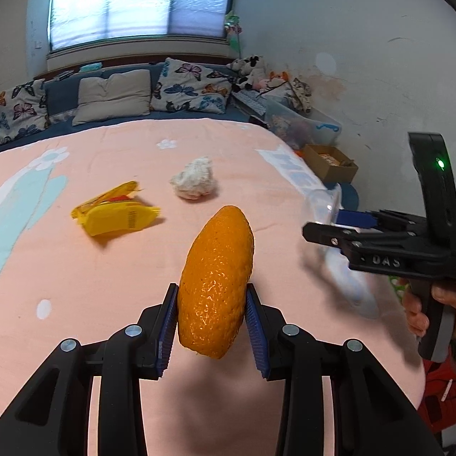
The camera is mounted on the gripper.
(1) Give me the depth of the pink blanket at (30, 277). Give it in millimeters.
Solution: The depth is 189mm.
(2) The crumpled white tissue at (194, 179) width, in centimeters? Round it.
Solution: 6cm, roughly.
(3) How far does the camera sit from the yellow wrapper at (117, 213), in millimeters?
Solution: About 221mm from the camera.
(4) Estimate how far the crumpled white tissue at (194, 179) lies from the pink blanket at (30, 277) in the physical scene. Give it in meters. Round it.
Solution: 0.23m or so.
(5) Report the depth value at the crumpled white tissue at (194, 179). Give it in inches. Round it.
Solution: 10in or so.
